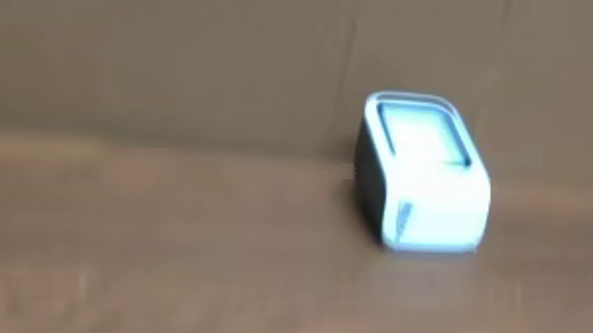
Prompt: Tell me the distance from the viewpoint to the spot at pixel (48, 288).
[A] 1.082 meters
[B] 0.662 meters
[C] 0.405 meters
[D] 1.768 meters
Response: [C]

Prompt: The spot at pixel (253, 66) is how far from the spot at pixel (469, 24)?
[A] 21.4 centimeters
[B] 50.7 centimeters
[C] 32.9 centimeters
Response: [A]

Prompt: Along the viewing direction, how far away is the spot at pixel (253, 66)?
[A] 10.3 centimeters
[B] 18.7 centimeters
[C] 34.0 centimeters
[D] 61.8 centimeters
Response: [D]

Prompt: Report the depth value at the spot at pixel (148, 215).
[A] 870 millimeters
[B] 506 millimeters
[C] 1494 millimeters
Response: [B]

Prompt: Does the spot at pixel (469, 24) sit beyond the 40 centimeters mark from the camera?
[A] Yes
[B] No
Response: [A]

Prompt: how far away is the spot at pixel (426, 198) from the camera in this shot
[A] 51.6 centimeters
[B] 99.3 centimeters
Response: [A]

